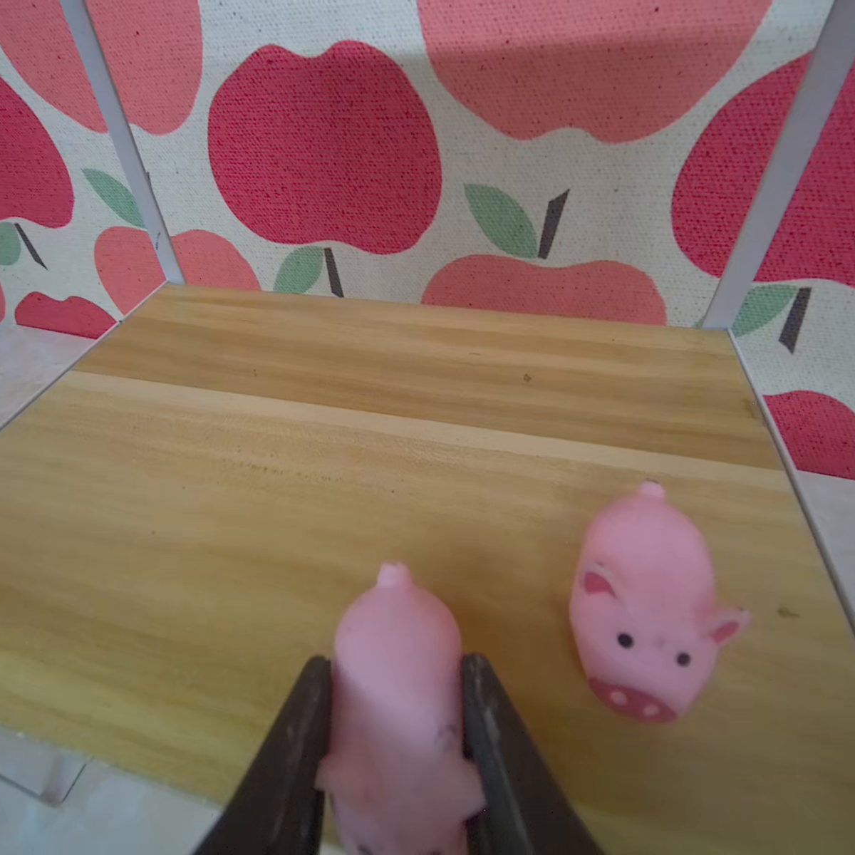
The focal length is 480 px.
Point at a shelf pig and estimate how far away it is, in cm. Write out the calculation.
Position in the image: (639, 615)
Edges: (578, 650), (713, 568)
Span in pixels = sqrt((713 - 578)^2 + (650 - 568)^2) = 158 px
Physical span: about 3.5 cm
Depth = focal length * physical span / span in pixels = 480 * 3.5 / 158 = 10.6 cm
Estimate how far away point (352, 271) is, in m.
0.404
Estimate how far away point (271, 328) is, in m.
0.236
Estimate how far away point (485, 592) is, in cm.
13.3
